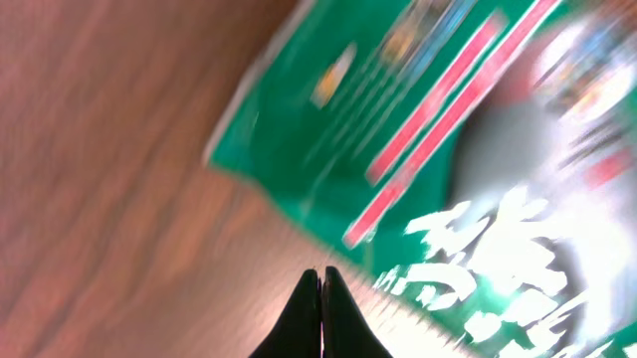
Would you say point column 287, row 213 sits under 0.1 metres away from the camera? no
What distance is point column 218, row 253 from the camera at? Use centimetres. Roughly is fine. 15 centimetres
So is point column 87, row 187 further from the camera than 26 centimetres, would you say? no
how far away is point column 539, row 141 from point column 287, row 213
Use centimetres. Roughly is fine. 10 centimetres
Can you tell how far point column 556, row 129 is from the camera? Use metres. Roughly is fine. 0.12 metres
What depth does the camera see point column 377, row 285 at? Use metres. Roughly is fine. 0.14 metres
